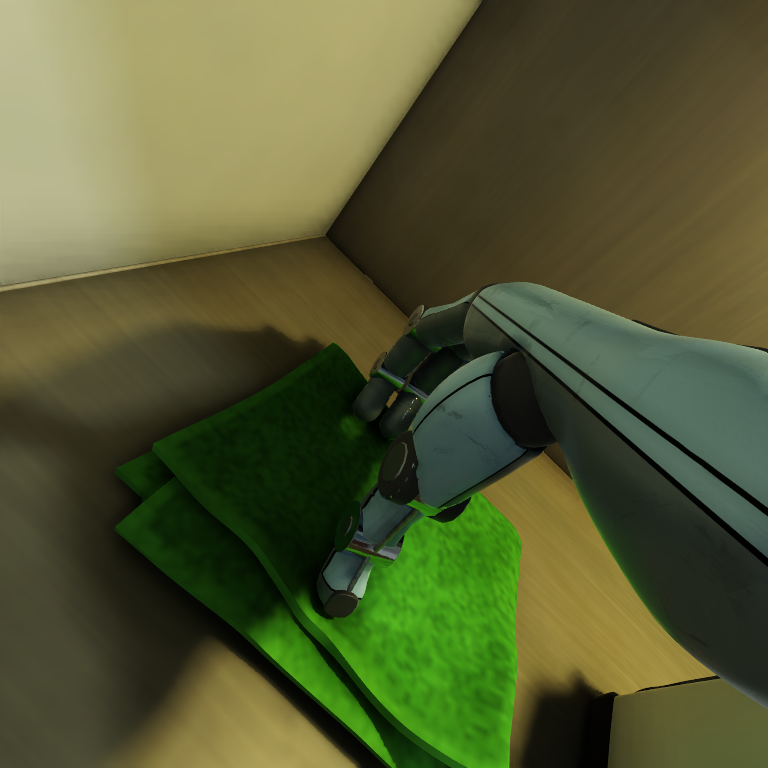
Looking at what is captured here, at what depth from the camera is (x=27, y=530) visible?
0.419ft

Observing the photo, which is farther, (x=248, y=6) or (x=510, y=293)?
(x=248, y=6)

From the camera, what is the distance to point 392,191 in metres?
0.354

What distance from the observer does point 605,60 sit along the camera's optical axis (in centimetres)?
27.6

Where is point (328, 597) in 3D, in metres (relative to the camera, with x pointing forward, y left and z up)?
(0.150, 0.019, -0.073)

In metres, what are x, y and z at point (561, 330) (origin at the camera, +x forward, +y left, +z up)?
(0.097, -0.039, 0.012)

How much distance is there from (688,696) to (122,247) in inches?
12.81

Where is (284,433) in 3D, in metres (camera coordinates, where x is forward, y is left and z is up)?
(0.190, 0.043, -0.021)

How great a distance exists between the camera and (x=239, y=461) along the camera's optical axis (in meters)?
0.167

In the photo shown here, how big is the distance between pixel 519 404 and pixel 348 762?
0.131 m

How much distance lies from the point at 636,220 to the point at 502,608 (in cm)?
26.5

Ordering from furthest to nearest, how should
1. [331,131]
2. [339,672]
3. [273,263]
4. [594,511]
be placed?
[273,263]
[331,131]
[339,672]
[594,511]

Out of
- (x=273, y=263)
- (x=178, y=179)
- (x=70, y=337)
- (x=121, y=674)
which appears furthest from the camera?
(x=273, y=263)

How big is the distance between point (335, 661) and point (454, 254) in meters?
0.295

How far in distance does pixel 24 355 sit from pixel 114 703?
12.0cm

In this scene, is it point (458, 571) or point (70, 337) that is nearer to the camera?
point (70, 337)

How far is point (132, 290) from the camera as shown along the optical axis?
0.689 ft

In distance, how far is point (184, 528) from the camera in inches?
5.60

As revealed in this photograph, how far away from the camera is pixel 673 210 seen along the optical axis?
0.291m

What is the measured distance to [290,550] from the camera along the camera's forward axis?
0.511 ft

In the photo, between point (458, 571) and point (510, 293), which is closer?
point (510, 293)

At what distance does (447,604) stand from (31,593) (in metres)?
0.145

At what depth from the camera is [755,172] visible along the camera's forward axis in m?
0.269
